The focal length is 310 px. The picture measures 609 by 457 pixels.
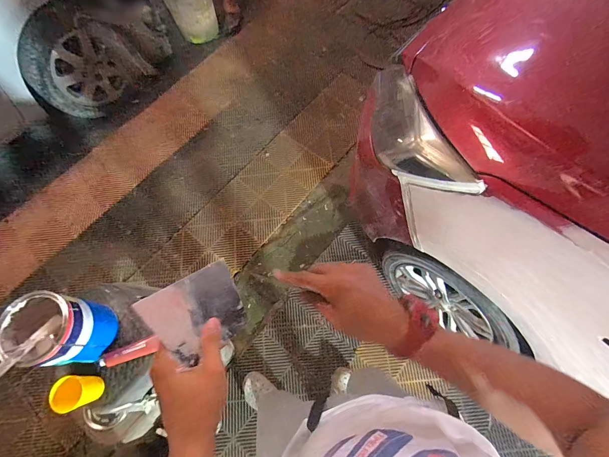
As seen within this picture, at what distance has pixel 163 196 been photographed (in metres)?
1.774

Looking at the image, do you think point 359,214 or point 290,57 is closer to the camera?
point 359,214

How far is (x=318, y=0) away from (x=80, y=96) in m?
1.681

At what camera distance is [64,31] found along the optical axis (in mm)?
1554

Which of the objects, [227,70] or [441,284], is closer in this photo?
[441,284]

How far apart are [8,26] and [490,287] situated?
2.208 meters

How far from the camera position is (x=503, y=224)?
72.5cm

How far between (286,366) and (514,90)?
4.360 ft

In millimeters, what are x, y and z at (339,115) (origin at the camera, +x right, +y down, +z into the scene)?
(217, -698, 1899)

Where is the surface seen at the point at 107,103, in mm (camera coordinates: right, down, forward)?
(-1207, -765, 1872)

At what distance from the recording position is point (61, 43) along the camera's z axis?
1.568m

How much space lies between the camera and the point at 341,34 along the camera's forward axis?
208.5 cm

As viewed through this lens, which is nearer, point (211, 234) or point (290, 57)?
point (211, 234)

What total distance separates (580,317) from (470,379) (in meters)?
0.553

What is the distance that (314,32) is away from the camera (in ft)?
7.084

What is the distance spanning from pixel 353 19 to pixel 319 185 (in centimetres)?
121.2

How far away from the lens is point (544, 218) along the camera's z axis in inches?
25.63

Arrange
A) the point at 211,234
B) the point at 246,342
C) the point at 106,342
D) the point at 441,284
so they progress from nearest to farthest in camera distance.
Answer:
the point at 106,342
the point at 441,284
the point at 246,342
the point at 211,234

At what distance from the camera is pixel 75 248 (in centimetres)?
166.6

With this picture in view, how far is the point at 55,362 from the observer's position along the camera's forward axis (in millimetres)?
705

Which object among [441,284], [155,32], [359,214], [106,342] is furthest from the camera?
[155,32]

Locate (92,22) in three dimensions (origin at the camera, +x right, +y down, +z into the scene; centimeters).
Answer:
(-111.6, -108.5, 161.2)

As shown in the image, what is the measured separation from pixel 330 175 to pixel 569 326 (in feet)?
4.119
